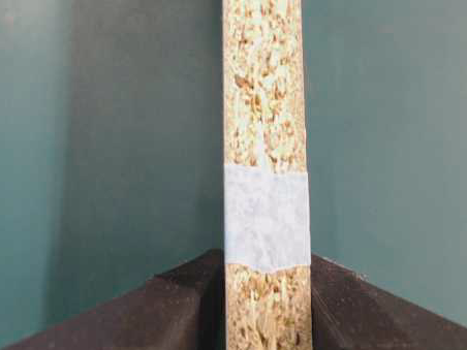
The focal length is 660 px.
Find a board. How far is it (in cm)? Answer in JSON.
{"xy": [266, 124], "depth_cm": 12.9}
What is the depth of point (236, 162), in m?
0.127
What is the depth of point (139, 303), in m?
0.106
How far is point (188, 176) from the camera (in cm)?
16.6
